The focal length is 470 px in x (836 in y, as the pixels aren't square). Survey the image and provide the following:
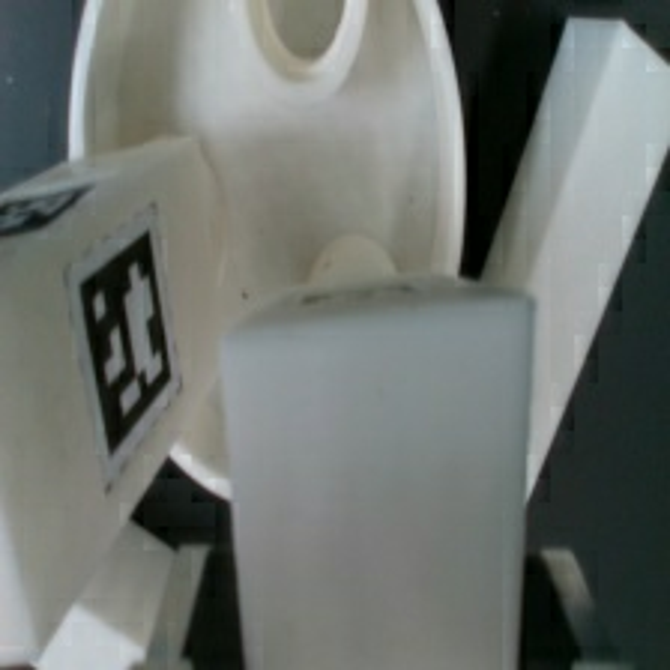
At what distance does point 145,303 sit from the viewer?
101mm

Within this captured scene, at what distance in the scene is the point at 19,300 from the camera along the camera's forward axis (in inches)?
2.89

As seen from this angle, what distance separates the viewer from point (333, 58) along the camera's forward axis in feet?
0.40

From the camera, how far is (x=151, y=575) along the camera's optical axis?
16.5 cm

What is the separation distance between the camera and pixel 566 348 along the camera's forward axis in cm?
12.4

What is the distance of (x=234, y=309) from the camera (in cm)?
14.4

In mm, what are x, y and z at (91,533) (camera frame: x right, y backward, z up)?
(-45, -86, -21)

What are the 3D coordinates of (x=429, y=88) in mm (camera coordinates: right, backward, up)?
(24, -128, 37)

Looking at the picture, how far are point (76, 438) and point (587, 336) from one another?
0.12 m

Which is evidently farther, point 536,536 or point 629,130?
point 536,536

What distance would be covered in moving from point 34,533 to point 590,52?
0.13 meters

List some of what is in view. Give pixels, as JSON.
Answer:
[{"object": "white block", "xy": [375, 450]}]

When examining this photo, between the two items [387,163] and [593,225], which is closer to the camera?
[593,225]

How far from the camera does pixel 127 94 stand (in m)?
0.13

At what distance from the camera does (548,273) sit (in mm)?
121

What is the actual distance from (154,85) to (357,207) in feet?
0.20

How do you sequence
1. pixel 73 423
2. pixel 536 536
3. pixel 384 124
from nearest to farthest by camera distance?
pixel 73 423 < pixel 384 124 < pixel 536 536

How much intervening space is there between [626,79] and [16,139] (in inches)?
6.77
